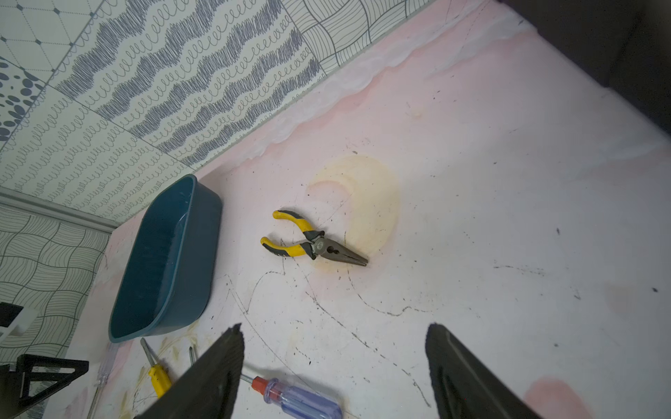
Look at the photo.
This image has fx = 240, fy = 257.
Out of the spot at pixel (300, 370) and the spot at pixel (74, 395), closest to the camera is the spot at pixel (300, 370).
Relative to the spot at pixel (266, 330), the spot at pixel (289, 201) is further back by seven centimetres.
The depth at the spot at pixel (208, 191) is forty-two centimetres.
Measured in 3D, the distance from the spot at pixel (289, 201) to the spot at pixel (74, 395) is fifty-eight centimetres.
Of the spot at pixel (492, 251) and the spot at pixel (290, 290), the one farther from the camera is the spot at pixel (290, 290).
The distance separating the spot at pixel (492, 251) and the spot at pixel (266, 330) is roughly twenty-six centimetres.
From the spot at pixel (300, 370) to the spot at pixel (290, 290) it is eight centimetres.
